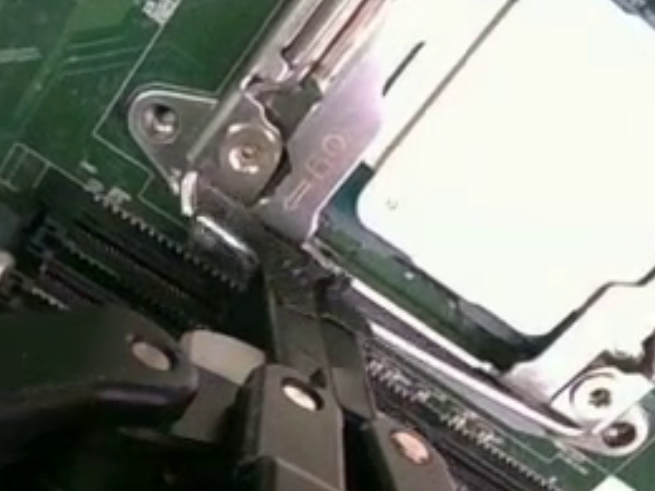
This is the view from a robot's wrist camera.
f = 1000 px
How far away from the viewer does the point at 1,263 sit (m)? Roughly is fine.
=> 0.14 meters
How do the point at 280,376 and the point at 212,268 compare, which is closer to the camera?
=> The point at 280,376
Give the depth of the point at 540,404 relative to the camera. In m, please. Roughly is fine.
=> 0.17 meters
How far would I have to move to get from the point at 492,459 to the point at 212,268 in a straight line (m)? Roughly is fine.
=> 0.06 meters
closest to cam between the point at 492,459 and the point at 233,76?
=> The point at 233,76
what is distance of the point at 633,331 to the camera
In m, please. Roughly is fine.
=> 0.16 meters
